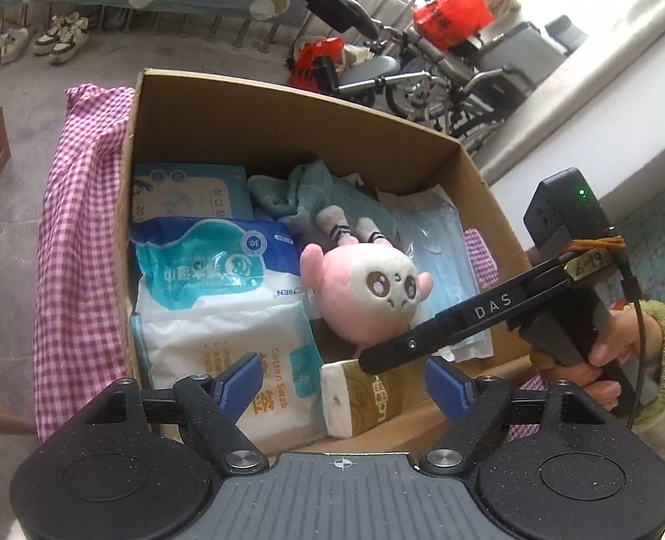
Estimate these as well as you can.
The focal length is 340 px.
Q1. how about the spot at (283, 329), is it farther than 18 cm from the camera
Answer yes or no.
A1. Yes

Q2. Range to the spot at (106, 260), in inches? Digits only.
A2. 8.4

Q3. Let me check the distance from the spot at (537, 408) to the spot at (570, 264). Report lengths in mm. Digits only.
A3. 121

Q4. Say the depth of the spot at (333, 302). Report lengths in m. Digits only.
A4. 0.254

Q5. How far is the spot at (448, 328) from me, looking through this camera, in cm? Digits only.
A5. 18.2

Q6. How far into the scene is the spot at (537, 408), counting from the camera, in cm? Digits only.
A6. 7.7

